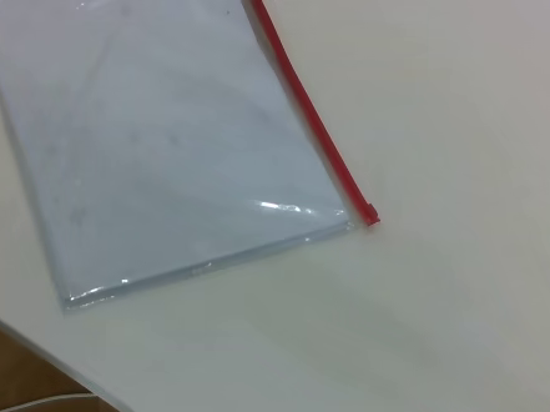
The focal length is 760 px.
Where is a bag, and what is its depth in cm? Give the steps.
Location: (159, 136)
Endpoints: (18, 158), (295, 74)
Size in the image = √((295 − 18)² + (158 − 74)²) = 289 px
Real size ≈ 23.1 cm
Depth = focal length × real size ÷ size in the image = 760 × 23.1 ÷ 289 = 60.7 cm
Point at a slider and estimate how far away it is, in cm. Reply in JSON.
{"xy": [369, 217], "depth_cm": 56.4}
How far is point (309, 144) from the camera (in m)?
0.593
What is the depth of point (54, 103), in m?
0.590
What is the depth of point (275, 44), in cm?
63.4
